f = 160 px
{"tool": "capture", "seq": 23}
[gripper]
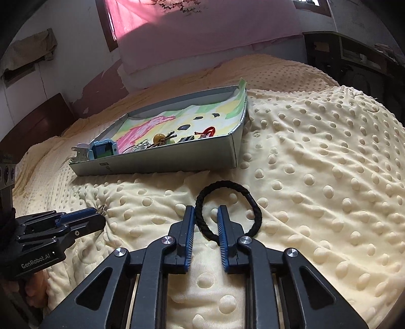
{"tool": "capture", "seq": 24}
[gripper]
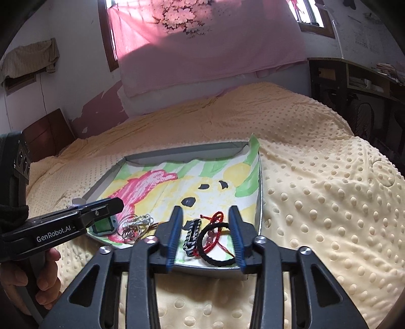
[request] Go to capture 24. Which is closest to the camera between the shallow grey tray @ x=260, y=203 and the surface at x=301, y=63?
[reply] shallow grey tray @ x=260, y=203
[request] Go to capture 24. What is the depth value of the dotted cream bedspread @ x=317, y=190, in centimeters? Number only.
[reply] 15.0
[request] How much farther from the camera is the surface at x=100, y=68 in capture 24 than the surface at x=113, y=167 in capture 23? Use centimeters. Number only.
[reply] 68.1
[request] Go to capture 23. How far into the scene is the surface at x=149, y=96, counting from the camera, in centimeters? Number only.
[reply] 91.2
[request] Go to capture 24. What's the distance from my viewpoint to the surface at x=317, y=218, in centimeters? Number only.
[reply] 13.3
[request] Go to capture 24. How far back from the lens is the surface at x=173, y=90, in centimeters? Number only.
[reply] 95.5
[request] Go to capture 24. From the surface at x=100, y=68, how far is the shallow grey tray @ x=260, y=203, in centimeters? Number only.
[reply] 146.0
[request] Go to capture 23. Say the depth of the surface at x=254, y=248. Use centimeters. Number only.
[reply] 6.8
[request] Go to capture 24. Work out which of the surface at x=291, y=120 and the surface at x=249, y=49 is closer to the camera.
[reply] surface at x=291, y=120
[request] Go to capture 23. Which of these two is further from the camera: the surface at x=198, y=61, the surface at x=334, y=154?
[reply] surface at x=198, y=61
